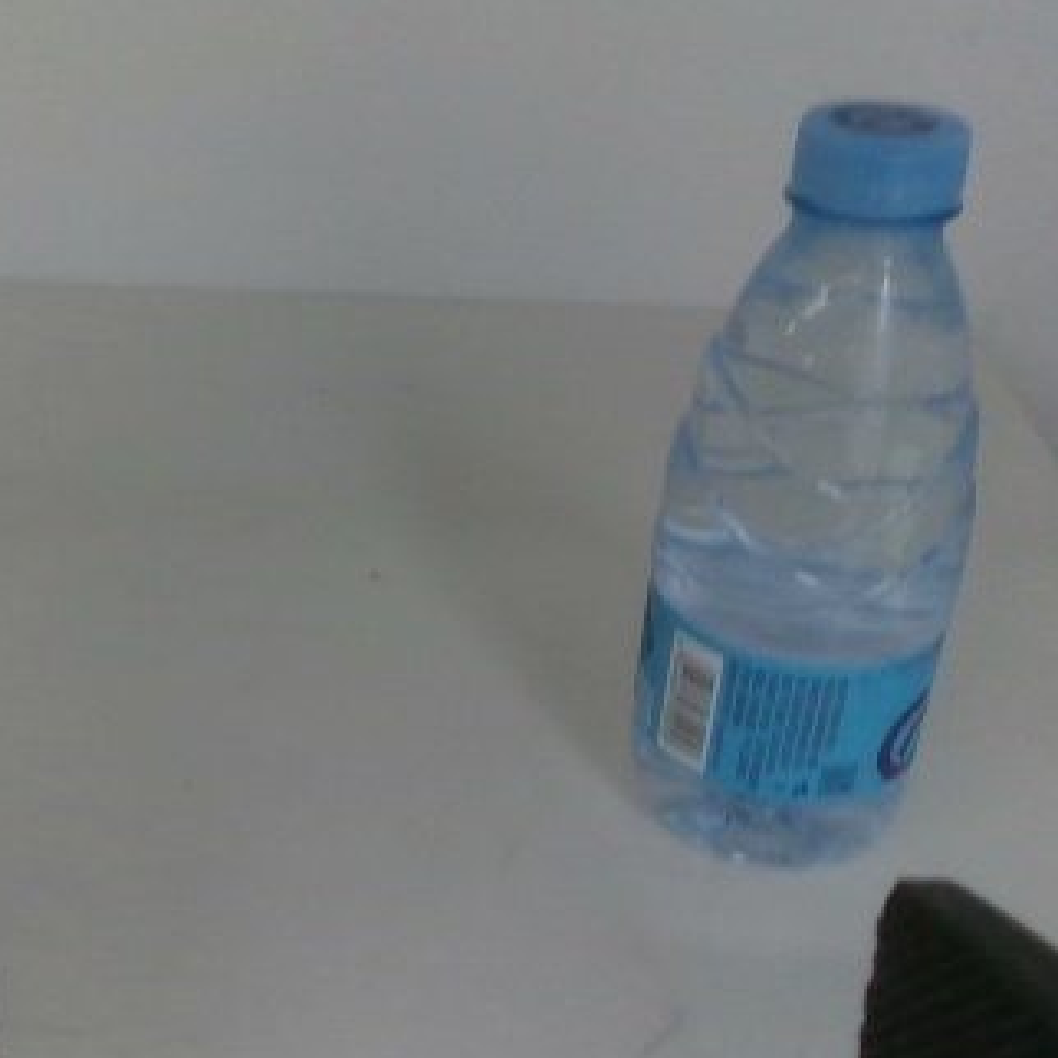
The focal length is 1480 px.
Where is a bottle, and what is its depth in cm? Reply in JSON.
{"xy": [819, 487], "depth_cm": 29.6}
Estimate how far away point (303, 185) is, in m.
0.611
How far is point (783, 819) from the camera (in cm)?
33.2
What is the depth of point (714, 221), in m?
0.610
